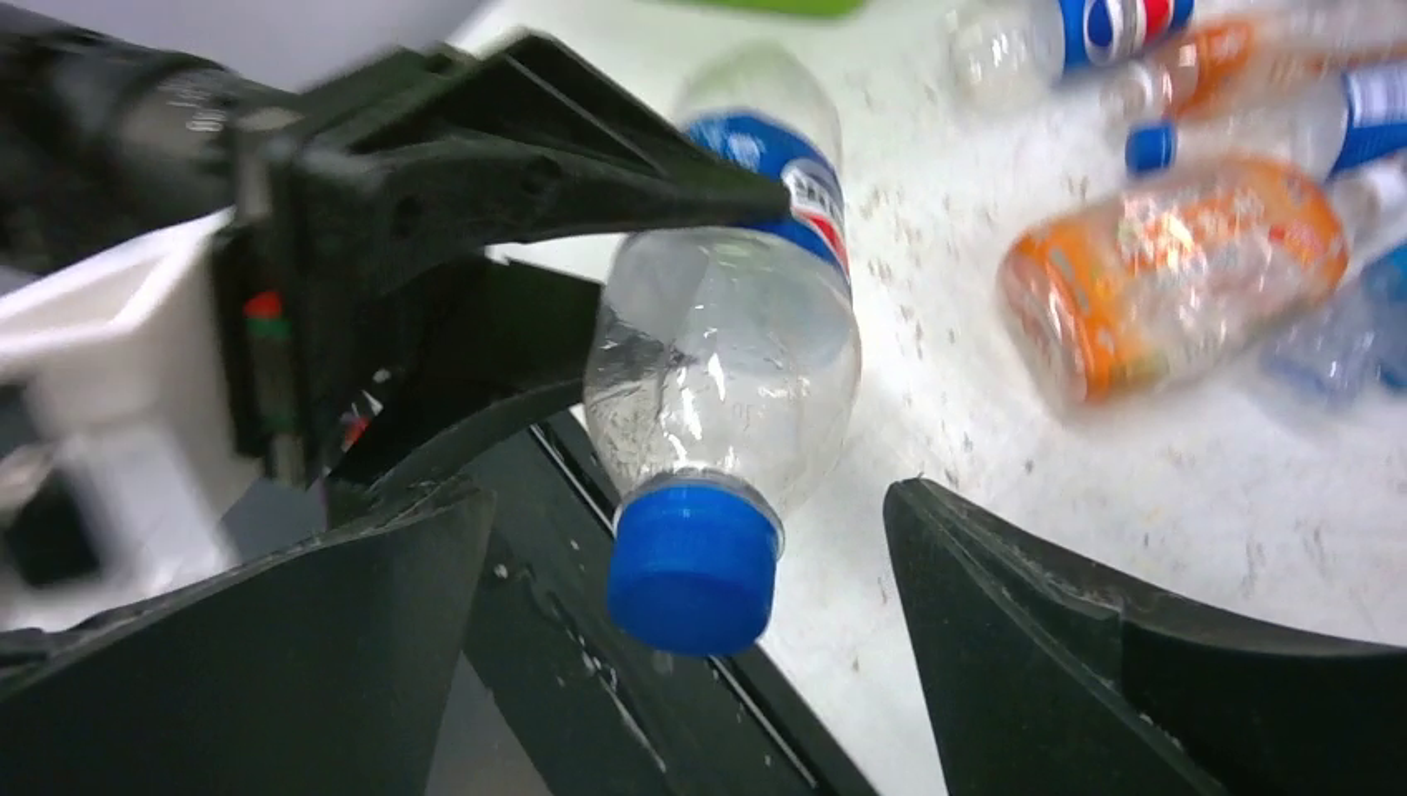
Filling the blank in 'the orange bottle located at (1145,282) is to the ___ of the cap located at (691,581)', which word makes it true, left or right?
right

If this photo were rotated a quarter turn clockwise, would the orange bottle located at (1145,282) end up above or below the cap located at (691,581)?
below

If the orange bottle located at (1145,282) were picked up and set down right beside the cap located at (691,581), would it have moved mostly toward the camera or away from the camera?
toward the camera

